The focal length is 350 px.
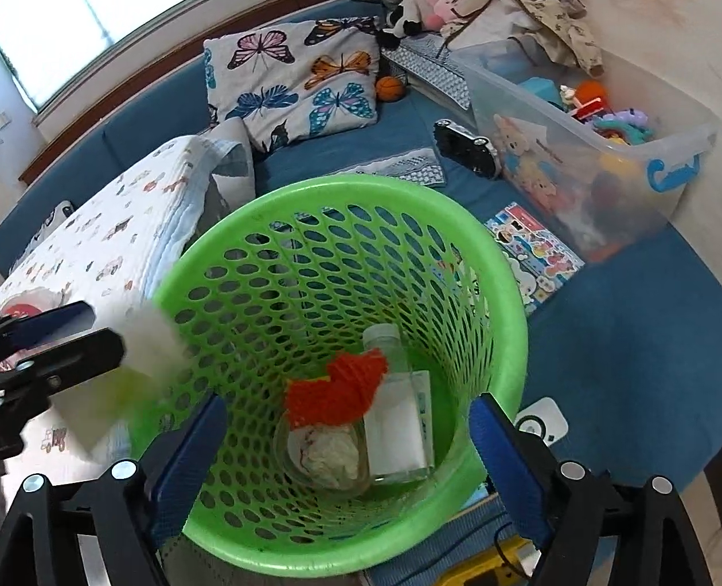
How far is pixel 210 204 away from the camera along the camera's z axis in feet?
1.439

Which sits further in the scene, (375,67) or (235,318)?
(375,67)

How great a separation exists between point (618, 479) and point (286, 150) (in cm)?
108.8

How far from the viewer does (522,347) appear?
0.525 ft

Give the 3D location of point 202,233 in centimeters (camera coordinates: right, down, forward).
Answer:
(-17.7, -6.7, 36.5)

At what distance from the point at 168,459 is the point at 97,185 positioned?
154.6 cm

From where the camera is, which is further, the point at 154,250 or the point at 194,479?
the point at 154,250

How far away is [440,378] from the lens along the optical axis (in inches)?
14.95

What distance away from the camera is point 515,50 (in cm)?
54.3

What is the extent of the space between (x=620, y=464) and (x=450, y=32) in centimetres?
96.6

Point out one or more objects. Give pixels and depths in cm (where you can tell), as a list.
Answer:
- cup (144,374)
- clear bottle (399,420)
- basket (506,288): 17.8 cm
- glass jar (325,457)

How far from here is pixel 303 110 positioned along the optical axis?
95.7 centimetres

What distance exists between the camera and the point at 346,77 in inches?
37.84

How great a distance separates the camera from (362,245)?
30.8 cm

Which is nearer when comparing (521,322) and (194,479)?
(194,479)

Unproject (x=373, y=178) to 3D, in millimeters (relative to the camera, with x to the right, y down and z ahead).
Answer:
(9, -86, 255)

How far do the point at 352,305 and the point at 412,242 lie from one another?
0.124 meters

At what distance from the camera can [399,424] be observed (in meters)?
0.315
